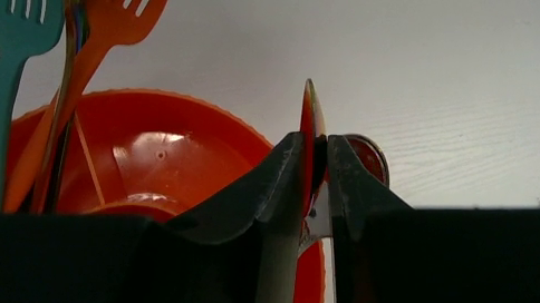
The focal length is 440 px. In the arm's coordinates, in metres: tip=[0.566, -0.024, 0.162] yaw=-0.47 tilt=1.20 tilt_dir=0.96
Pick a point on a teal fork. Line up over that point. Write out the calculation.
Teal fork: pixel (22, 33)
Where the gripper would land: (316, 143)
Error right in the image ≈ -0.095 m
Error up in the image ≈ 0.030 m
Image right, in the arm's axes = (cos(yaw), sin(yaw)) = (cos(-0.47), sin(-0.47)) = (0.892, -0.453)
Image up, in the arm's axes = (-sin(yaw), cos(yaw)) = (0.453, 0.892)
Move = error right * image right + error up * image up = -0.095 * (0.892, -0.453) + 0.030 * (0.453, 0.892) = (-0.071, 0.070) m
New position = tip + move = (0.566, -0.024) + (-0.071, 0.070) = (0.495, 0.046) m
Length of the move = sqrt((-0.071)^2 + 0.070^2) = 0.100 m
Lined up to begin with (within 0.02 m)? 0.100 >= 0.02, so no
